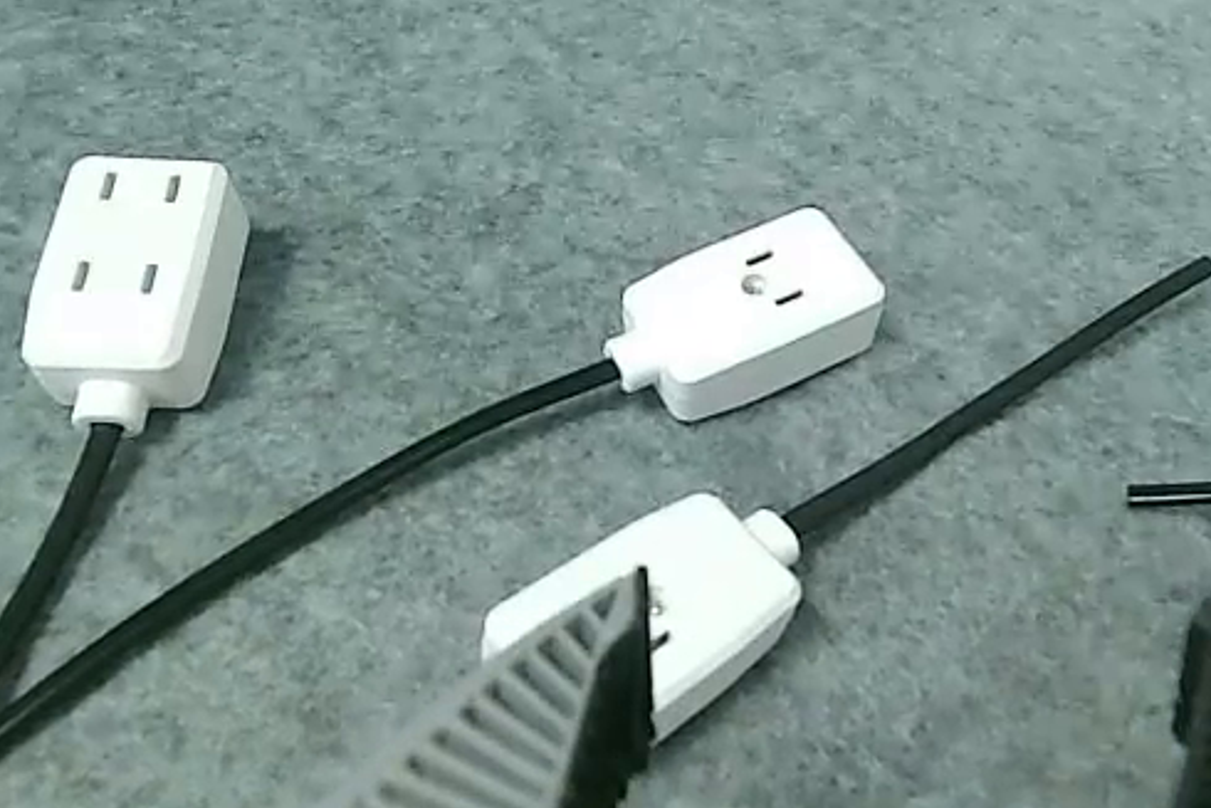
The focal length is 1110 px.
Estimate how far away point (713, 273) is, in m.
0.23
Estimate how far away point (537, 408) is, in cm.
21.6
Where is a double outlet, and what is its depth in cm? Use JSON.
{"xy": [134, 282], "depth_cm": 20.5}
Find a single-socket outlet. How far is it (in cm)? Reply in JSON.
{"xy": [747, 312], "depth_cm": 22.1}
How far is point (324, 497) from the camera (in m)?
0.20
